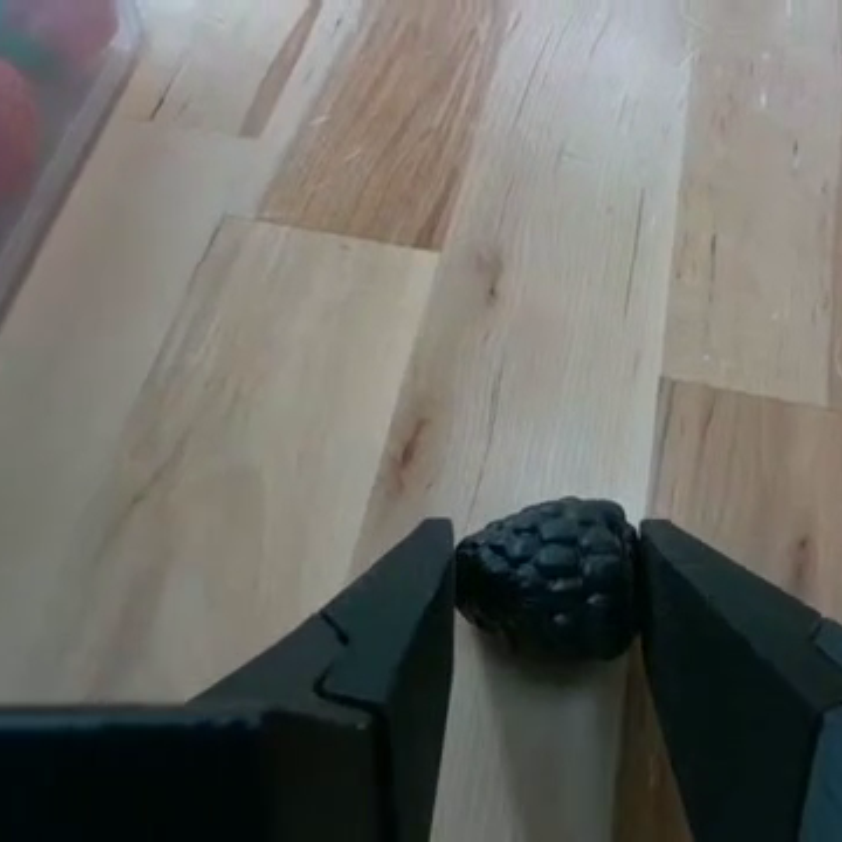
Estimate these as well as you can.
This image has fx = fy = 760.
How far away from the viewer does the dark blackberry sit? Reply in plain English.
It's about 10.0 centimetres away.
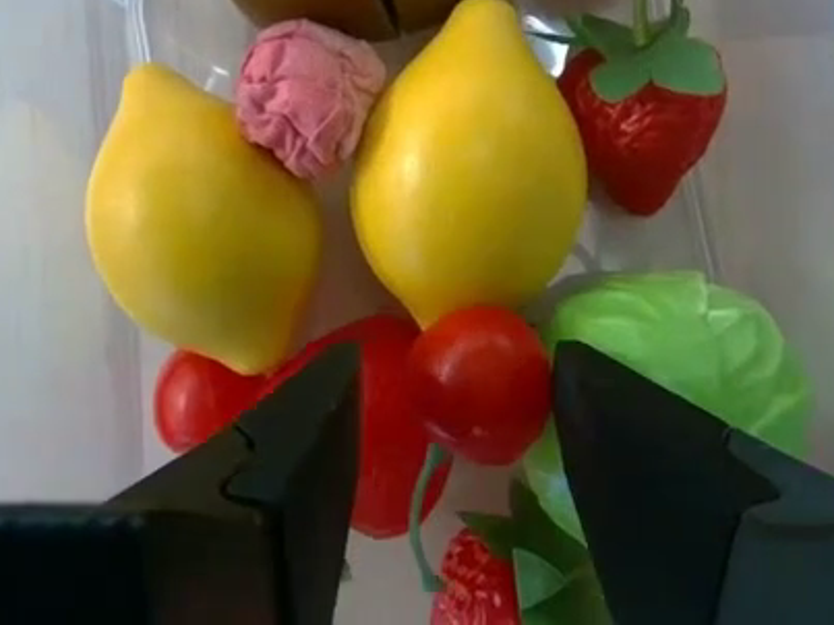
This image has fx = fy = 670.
How far away from the viewer does the small red tomato seen at 479,377 sit? Reply in plain English.
It's about 10.1 centimetres away.
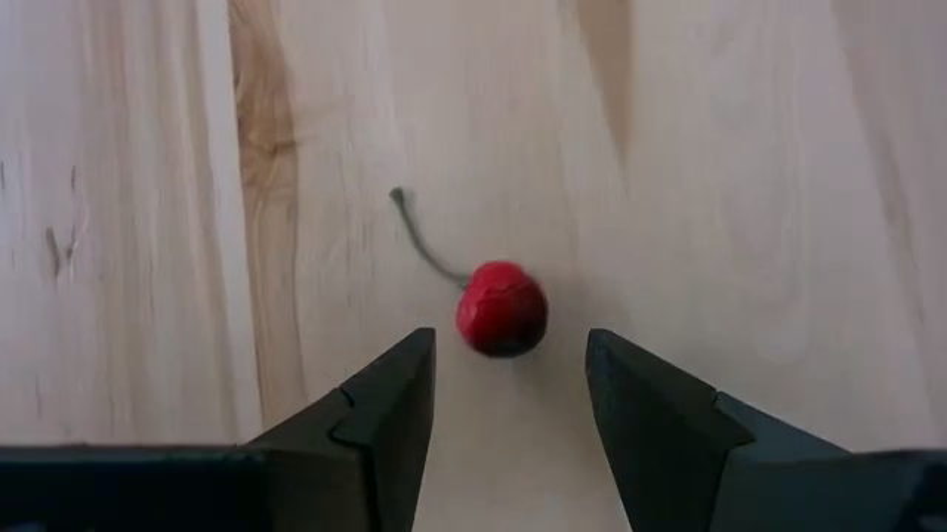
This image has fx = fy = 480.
How far away from the viewer does the small red cherry seen at 502,309 sit? Reply in plain English.
It's about 11.0 centimetres away.
